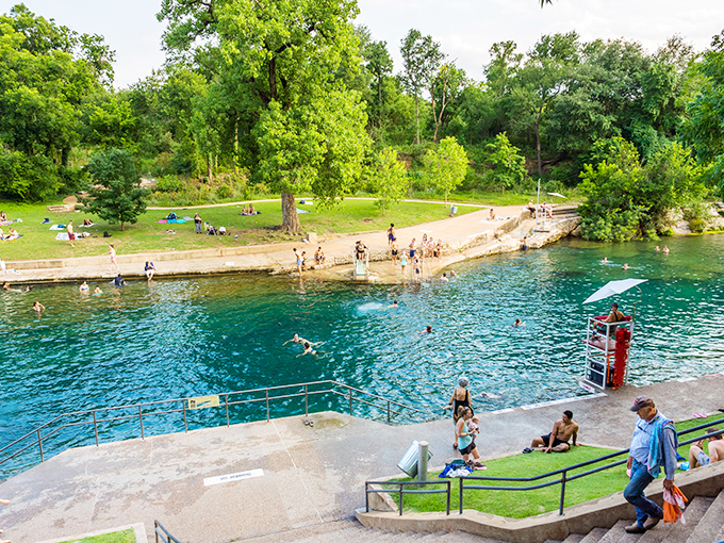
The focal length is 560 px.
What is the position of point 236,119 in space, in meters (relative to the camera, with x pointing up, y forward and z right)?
(10.25, 39.16, -8.43)

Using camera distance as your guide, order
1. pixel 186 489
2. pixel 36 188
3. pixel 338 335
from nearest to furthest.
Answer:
pixel 186 489
pixel 338 335
pixel 36 188

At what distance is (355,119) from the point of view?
38602mm

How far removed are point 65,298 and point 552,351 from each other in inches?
925

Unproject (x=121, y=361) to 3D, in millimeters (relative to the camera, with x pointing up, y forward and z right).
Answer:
(-3305, 20701, -8715)

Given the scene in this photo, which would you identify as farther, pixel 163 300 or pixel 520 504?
pixel 163 300

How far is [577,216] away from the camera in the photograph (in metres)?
49.4

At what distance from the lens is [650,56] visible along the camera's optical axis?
6221 cm

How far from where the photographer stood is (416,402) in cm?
1682

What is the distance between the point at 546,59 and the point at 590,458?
72.0 meters

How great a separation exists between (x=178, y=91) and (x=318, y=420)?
52798mm

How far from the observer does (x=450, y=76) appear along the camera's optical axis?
76.2m

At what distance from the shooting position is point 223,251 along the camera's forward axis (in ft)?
119

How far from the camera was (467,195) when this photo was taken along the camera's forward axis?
63.4m

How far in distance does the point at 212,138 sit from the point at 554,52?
173 ft

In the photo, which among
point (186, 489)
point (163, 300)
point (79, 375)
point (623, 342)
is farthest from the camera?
point (163, 300)

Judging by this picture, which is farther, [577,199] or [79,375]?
[577,199]

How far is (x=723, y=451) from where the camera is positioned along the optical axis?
844 cm

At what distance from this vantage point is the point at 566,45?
72897mm

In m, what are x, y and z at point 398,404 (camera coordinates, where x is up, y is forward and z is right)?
(-3.70, 15.42, 1.04)

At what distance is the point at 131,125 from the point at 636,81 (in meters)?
53.2

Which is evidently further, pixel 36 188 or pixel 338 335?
pixel 36 188

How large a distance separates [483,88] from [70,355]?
66.9m
